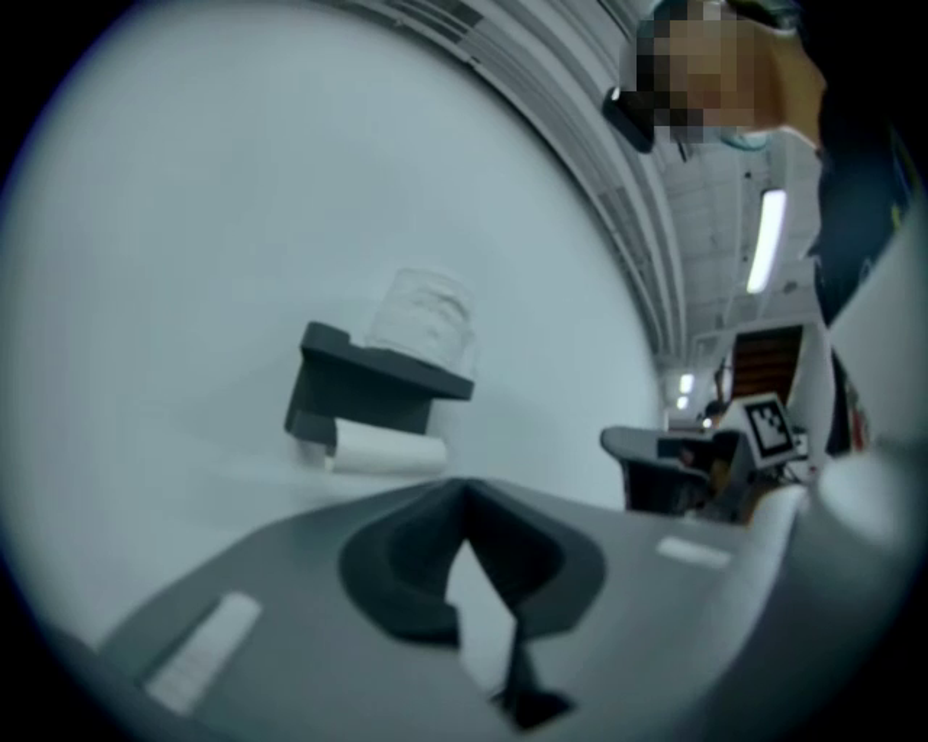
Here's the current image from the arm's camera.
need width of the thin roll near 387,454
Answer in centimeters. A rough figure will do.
4 cm
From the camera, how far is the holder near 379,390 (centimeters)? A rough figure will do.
25 cm
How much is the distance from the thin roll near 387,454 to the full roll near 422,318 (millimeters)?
121 mm
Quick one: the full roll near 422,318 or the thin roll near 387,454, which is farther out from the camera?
the full roll
